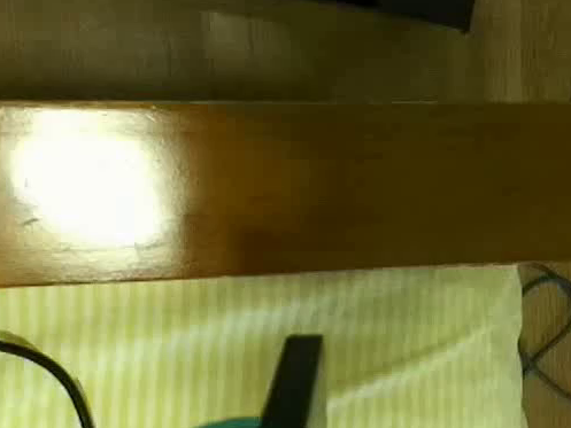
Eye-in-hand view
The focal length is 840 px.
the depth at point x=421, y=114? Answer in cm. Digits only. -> 31.2
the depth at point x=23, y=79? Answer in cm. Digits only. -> 108.0
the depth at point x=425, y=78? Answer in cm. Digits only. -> 114.1
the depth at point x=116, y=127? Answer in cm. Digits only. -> 29.7
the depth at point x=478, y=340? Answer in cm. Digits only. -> 44.5
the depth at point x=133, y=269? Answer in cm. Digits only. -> 30.4
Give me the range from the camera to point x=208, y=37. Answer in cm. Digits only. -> 109.6
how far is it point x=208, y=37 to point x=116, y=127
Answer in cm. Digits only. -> 82.3
